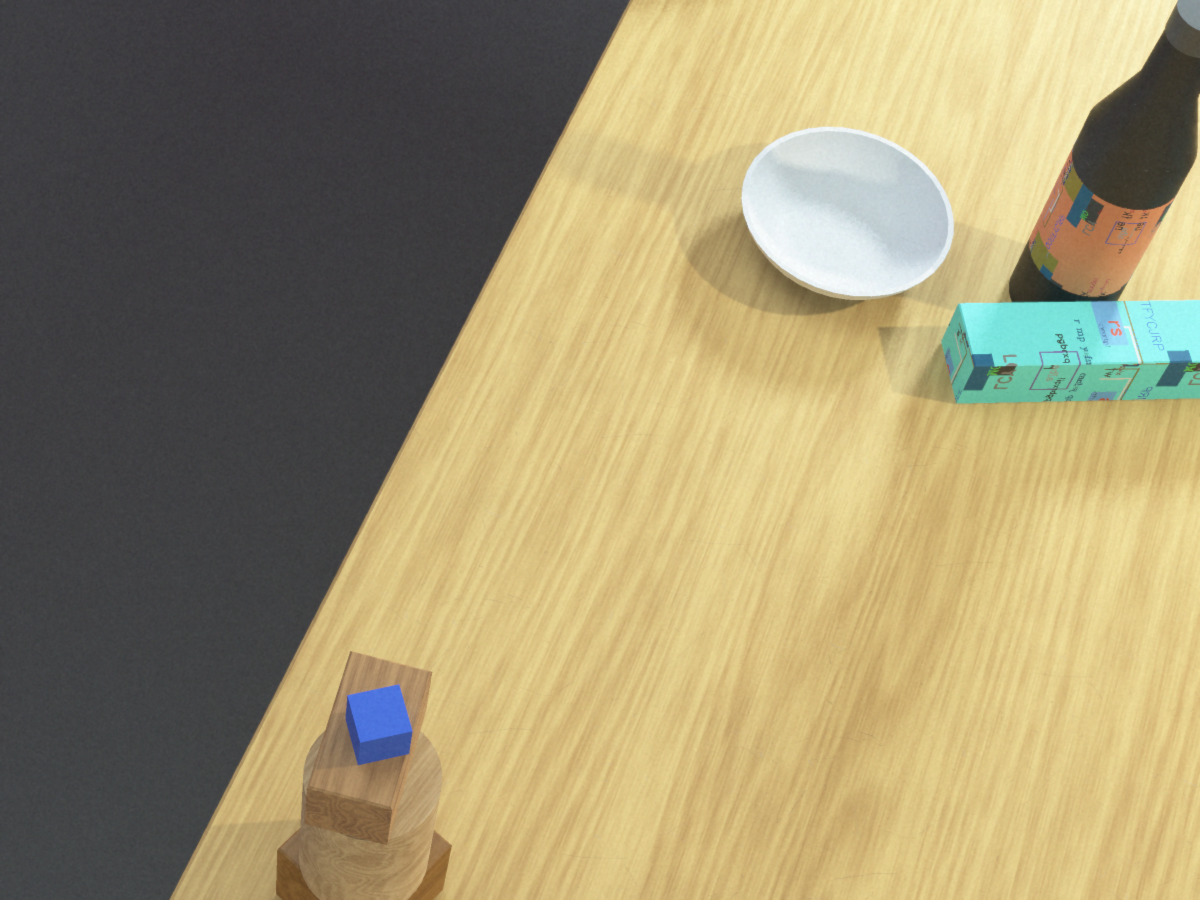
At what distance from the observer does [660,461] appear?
1155 millimetres

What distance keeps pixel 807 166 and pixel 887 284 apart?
90 millimetres

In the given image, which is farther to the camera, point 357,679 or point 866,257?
point 866,257

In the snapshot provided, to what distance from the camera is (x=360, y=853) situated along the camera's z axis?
88.5cm

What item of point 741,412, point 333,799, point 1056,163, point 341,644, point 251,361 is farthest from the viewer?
point 251,361

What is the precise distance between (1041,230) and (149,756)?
3.705 ft

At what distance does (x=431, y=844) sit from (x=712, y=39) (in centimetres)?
57.5

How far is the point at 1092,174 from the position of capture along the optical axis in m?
1.14

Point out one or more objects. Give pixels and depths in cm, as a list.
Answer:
- bowl (847, 213): 126.1 cm
- bottle (1118, 177): 112.7 cm

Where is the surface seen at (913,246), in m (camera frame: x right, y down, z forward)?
(0.179, -0.116, 1.246)

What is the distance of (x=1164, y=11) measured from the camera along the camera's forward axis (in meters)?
1.40

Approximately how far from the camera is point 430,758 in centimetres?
89.7

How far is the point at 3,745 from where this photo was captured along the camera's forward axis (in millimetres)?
2010

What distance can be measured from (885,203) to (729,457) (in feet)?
0.67

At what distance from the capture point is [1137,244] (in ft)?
3.84

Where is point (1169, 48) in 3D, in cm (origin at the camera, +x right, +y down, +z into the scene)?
(27.9, -19.7, 107.4)

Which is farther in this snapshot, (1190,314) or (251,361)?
(251,361)

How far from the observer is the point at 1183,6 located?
1.06 m
